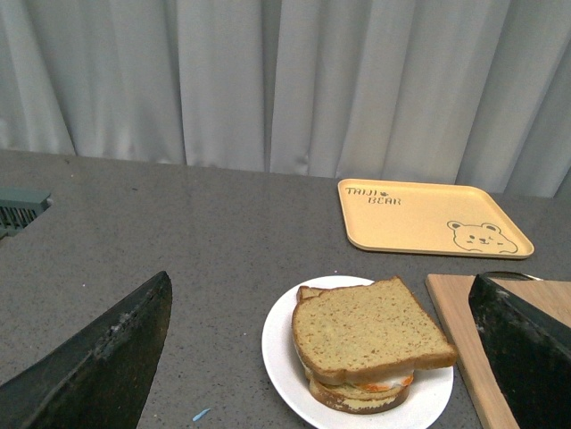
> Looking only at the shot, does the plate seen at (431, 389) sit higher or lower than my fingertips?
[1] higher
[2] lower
[2] lower
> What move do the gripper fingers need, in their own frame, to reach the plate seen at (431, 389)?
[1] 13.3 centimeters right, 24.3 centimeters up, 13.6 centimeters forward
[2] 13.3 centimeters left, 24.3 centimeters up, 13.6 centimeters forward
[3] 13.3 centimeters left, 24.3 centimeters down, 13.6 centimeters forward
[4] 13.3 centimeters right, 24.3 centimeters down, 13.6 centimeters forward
[4] 13.3 centimeters right, 24.3 centimeters down, 13.6 centimeters forward
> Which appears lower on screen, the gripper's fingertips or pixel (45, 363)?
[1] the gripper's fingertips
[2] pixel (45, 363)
[2] pixel (45, 363)
